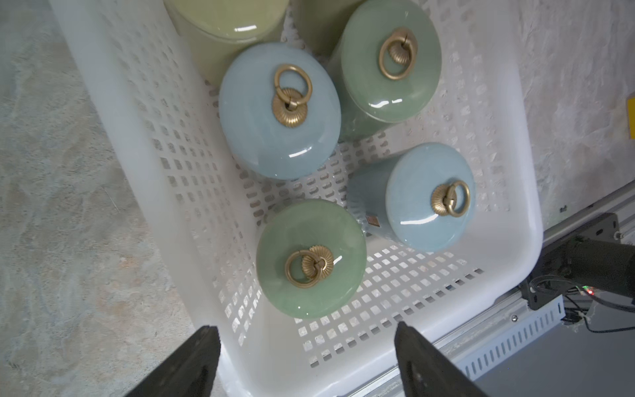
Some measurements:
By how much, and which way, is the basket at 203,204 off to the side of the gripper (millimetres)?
Left by 74 millimetres.

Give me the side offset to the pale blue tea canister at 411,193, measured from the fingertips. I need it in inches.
Right by 3.0 inches.

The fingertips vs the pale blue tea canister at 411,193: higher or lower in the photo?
Lower.

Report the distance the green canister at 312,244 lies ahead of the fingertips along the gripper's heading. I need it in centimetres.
5.7 centimetres.

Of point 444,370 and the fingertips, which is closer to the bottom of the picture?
Point 444,370.

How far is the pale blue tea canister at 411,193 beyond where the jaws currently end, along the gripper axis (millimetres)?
92 millimetres.

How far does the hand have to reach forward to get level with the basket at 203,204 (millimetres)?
75 millimetres.

